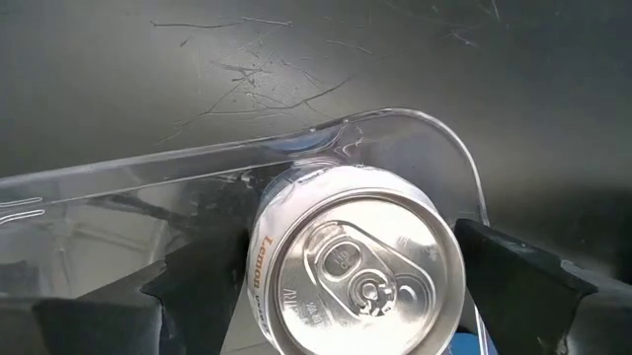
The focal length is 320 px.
**Question:** I want to know how far the light-blue can at (356, 271) is from the camera. (in inches) Leave out the unit.
**Answer:** 3.2

